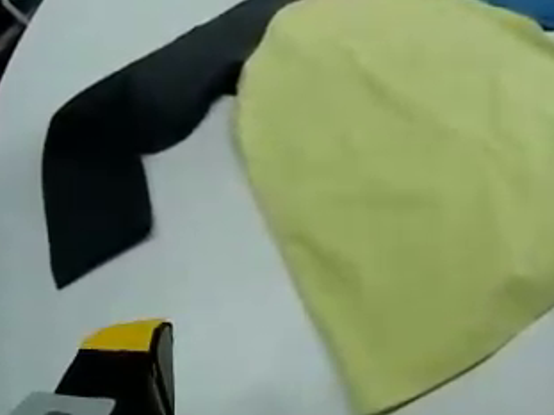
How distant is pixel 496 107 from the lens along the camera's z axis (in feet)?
0.833

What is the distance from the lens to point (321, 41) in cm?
31.8

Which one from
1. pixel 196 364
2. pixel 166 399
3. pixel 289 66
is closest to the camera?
pixel 166 399

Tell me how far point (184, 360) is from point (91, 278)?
0.277ft

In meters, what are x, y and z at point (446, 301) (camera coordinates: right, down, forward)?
(0.087, 0.053, 0.183)

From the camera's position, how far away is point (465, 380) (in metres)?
0.161

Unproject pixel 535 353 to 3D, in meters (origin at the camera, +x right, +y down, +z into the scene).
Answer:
(0.130, 0.086, 0.159)

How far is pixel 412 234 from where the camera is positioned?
208 millimetres

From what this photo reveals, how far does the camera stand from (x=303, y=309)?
0.651 feet

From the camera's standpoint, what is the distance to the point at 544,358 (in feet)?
0.510

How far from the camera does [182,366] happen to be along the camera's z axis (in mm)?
190

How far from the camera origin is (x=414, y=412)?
0.159 m

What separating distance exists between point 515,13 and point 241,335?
17.08 inches

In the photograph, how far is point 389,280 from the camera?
19.6 centimetres

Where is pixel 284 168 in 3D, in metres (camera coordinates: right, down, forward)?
(0.005, -0.025, 0.248)

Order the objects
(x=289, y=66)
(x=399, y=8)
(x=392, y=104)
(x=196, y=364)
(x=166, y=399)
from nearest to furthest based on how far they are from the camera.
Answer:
1. (x=166, y=399)
2. (x=196, y=364)
3. (x=392, y=104)
4. (x=289, y=66)
5. (x=399, y=8)

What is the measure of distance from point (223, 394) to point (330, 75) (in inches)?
9.56

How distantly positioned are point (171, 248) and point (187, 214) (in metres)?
0.025

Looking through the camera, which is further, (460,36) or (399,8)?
(399,8)

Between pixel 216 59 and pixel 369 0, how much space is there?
0.606 feet

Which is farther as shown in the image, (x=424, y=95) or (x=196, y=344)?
(x=424, y=95)

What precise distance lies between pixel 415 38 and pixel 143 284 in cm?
31.1

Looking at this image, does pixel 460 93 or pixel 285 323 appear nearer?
pixel 285 323
